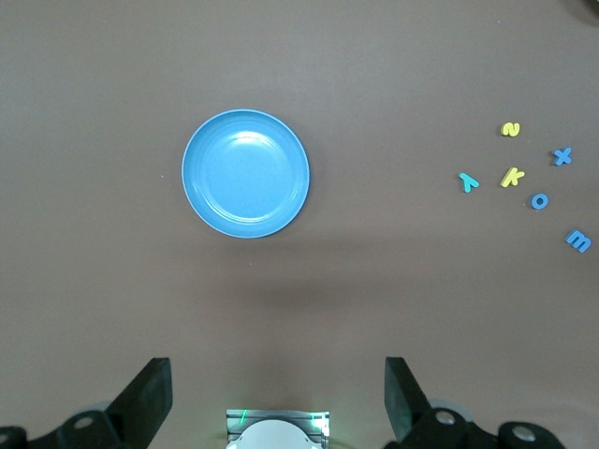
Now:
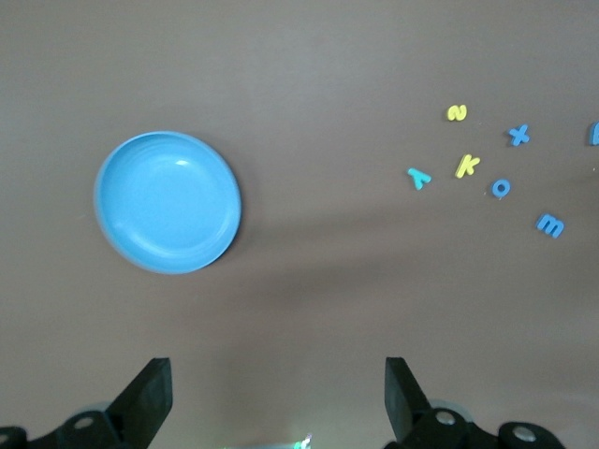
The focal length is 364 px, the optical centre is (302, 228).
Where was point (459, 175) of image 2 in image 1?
[504, 185]
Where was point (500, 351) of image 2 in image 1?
[516, 350]
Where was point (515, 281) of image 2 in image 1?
[539, 287]
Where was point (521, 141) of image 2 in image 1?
[564, 162]
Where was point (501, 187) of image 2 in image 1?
[539, 200]
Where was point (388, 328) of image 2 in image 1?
[419, 315]
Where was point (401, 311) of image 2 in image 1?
[433, 300]
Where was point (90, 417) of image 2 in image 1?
on the gripper
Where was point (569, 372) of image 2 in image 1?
[577, 379]
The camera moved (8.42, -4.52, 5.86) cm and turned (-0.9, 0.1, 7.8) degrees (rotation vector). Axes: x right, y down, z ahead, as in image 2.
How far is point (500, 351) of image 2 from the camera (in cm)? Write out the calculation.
Match in image 1: (516, 350)
Lens distortion: small
With the camera's turn undone = (516, 350) rotated by (0.9, -0.1, -7.8) degrees = (528, 314)
Shift in y = 314 - 351 = -37 px
Pixels from centre = 314 - 228 = 86 px
Depth = (focal length * move down - pixels from centre * move ahead) / shift = (364 * (-4.52) - 86 * 5.86) / (-37) = (-1645.28 - 503.96) / (-37) = -2149.24 / (-37) = 58.1 cm
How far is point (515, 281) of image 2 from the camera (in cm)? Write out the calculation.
Match in image 1: (539, 287)
Lens distortion: small
With the camera's turn undone = (539, 287) rotated by (0.9, -0.1, -7.8) degrees = (543, 249)
Shift in y = 249 - 281 = -32 px
Pixels from centre = 249 - 228 = 21 px
Depth = (focal length * move down - pixels from centre * move ahead) / shift = (364 * (-4.52) - 21 * 5.86) / (-32) = (-1645.28 - 123.06) / (-32) = -1768.34 / (-32) = 55.3 cm
